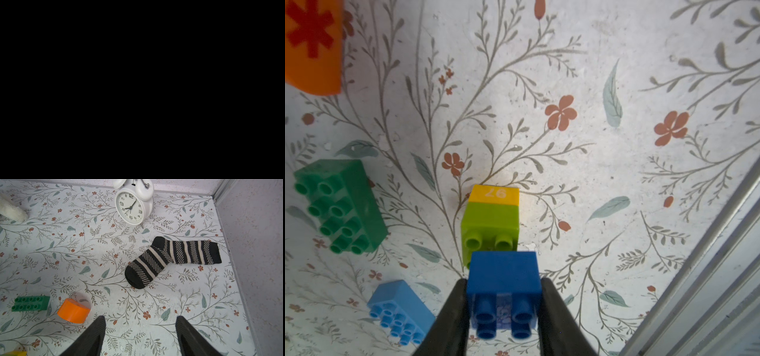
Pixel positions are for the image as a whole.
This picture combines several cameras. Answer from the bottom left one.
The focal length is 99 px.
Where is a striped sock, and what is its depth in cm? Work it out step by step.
Pixel: (173, 258)
Edges: (124, 270), (212, 242)
Apparent span = √((212 − 124)² + (270 − 242)²) = 92 px
True span ≈ 30.0 cm
Distance = focal length × true span / apparent span = 99 × 30.0 / 92 = 32.3 cm
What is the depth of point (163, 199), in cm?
40.9
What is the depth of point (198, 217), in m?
0.381
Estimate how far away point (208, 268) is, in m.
0.306
